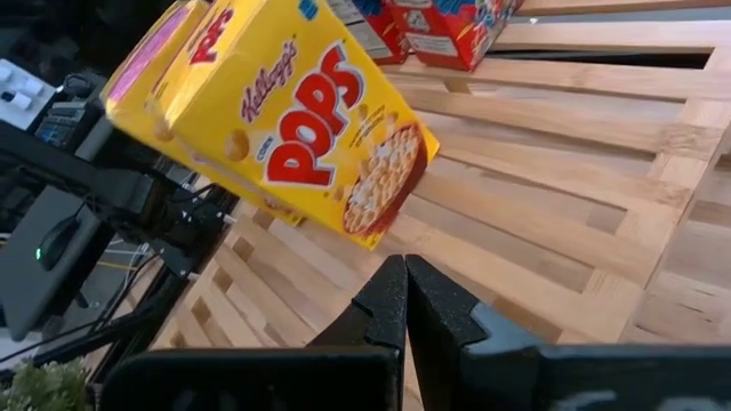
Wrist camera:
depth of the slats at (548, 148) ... 16.9cm.
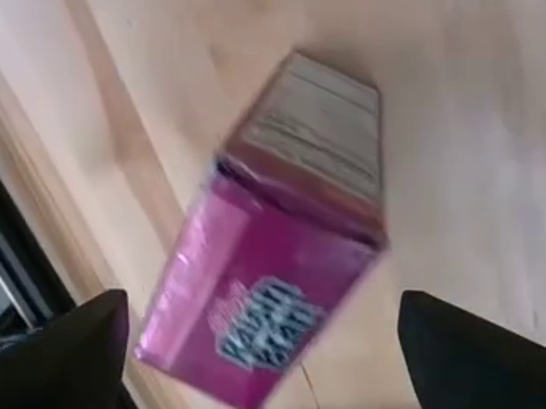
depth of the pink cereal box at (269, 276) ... 12.1cm.
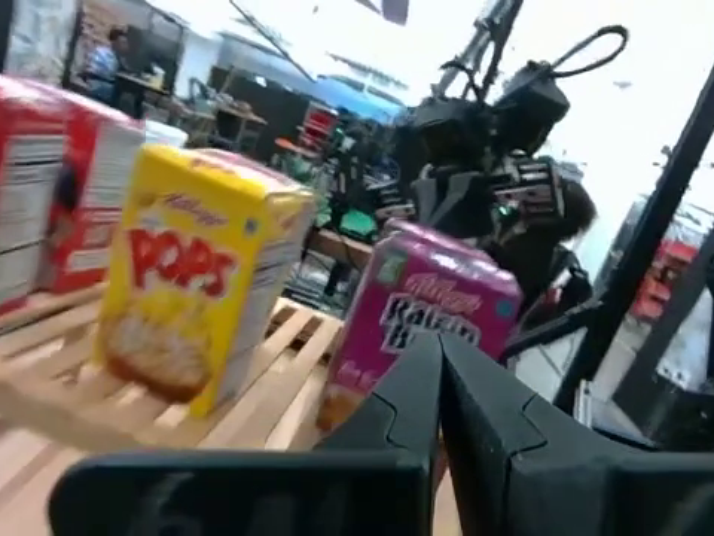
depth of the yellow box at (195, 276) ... 24.3cm.
